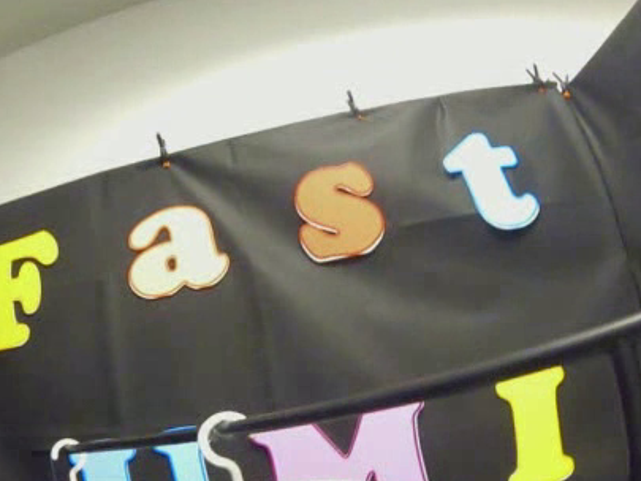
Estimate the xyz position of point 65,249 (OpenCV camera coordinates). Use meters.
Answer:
(-0.609, 0.014, 1.113)

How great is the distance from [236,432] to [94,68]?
1.985m

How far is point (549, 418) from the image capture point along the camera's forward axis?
0.908 m

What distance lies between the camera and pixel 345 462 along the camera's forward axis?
88.2 centimetres

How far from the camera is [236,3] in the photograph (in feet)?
6.776

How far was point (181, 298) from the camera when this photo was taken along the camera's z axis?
1.060 meters

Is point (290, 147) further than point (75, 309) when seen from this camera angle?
Yes

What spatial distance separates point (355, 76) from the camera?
1.812m

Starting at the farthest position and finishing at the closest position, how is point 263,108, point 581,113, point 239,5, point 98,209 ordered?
point 239,5 > point 263,108 > point 581,113 > point 98,209

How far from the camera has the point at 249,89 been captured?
5.884 ft

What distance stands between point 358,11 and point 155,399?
1916 millimetres

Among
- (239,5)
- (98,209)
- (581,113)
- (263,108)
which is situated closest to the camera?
(98,209)

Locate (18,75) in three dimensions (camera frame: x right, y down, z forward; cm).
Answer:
(-130.8, -91.4, 190.7)

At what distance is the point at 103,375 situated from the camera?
0.971 meters

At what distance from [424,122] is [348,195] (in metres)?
0.336

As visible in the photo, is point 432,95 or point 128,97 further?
point 128,97

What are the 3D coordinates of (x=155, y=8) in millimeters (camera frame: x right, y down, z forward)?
(-693, -1269, 2081)

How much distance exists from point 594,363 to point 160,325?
3.129ft

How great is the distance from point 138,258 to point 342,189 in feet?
1.668

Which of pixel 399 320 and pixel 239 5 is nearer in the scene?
pixel 399 320

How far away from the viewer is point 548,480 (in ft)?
2.775

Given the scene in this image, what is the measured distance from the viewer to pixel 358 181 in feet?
3.935

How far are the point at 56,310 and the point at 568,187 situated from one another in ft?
4.291
